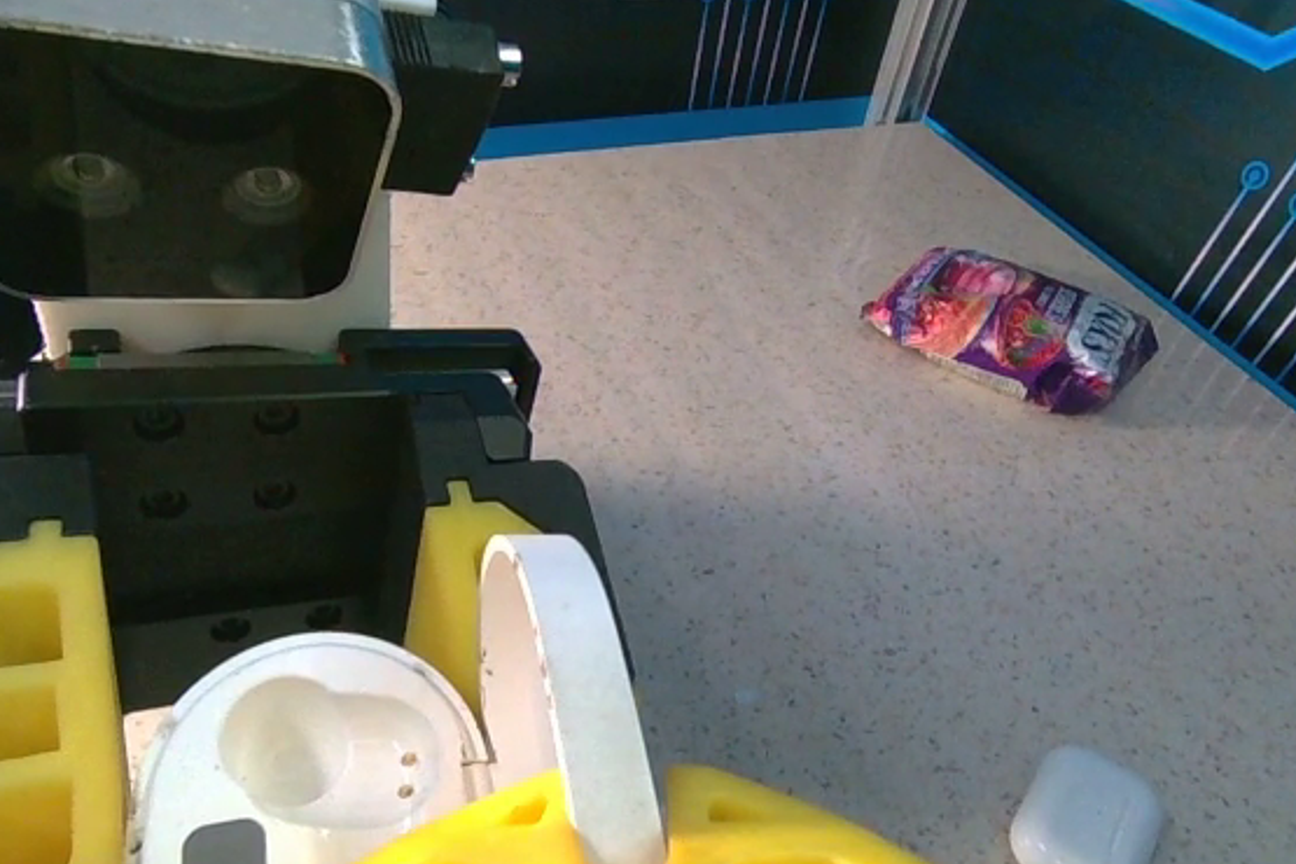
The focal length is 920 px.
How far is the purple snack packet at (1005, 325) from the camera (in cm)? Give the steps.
Physical size ≈ 14.1 cm
Edge pixels: (899, 281), (1130, 377)
Size in the image = √((1130 − 899)² + (377 − 281)²) = 250 px
Depth = focal length × physical size ÷ size in the image = 920 × 14.1 ÷ 250 = 51.9 cm
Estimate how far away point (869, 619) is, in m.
0.40
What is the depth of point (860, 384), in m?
0.52
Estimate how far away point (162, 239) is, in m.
0.11
